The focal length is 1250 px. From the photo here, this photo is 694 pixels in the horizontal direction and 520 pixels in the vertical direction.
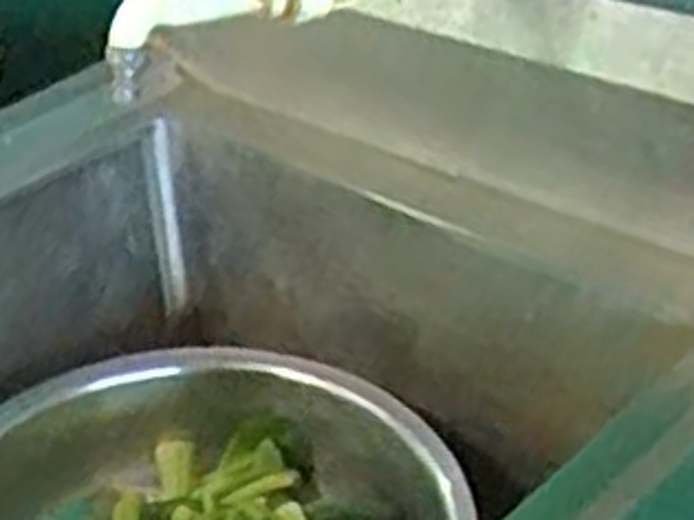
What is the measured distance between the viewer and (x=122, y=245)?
0.908 meters

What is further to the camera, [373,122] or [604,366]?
[373,122]

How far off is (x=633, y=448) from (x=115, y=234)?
0.446m

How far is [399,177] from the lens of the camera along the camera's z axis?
0.839 metres

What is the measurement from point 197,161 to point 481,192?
0.211m

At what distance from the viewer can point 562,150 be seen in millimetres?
754

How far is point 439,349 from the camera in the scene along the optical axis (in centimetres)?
84.0

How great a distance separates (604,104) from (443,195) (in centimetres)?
13.4

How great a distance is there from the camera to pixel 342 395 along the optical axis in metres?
0.841

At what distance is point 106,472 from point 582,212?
35.1 centimetres

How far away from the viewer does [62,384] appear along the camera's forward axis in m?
0.869

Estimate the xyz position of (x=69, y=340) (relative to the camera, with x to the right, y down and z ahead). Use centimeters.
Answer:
(-20.3, 5.9, 90.4)

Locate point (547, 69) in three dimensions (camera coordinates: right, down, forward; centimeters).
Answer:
(11.0, -10.6, 74.1)

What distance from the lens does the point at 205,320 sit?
0.946m

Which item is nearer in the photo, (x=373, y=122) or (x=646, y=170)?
(x=646, y=170)

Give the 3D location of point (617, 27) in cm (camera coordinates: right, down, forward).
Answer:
(14.4, -12.5, 72.6)

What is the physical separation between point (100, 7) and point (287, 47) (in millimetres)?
436

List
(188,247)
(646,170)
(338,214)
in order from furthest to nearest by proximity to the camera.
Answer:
(188,247) > (338,214) > (646,170)

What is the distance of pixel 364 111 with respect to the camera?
2.765 ft

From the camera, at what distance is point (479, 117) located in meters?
0.786

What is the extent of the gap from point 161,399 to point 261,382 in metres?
0.072

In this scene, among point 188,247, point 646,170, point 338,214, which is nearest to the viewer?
point 646,170

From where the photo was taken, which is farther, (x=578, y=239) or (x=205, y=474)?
(x=205, y=474)
